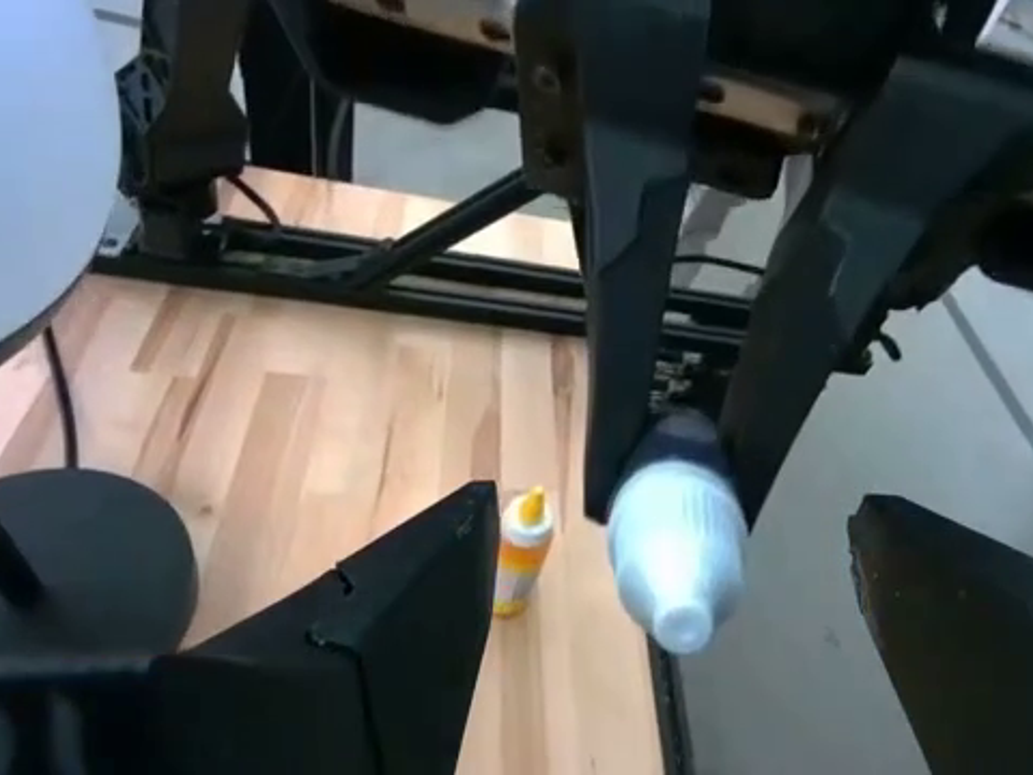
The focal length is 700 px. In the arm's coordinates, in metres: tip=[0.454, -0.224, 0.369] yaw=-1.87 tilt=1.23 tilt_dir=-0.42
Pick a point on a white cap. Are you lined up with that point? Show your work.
White cap: at (678, 526)
Where the gripper would land if lowered vertically: (683, 515)
Offset right in the picture ≈ -0.009 m
Offset up in the picture ≈ -0.019 m
Picture right, in the arm's axes = (cos(yaw), sin(yaw)) = (cos(-1.87), sin(-1.87)) = (-0.295, -0.956)
Picture up, in the arm's axes = (-sin(yaw), cos(yaw)) = (0.956, -0.295)
Move = offset right × picture right + offset up × picture up = -0.009 × (-0.295, -0.956) + (-0.019) × (0.956, -0.295) = (-0.016, 0.014) m
Goal = tip + move = (0.454, -0.224) + (-0.016, 0.014) = (0.438, -0.210) m
Length of the move = √((-0.016)² + 0.014²) = 0.021 m
Lined up (within 0.02 m)? 0.021 ≥ 0.02, so no
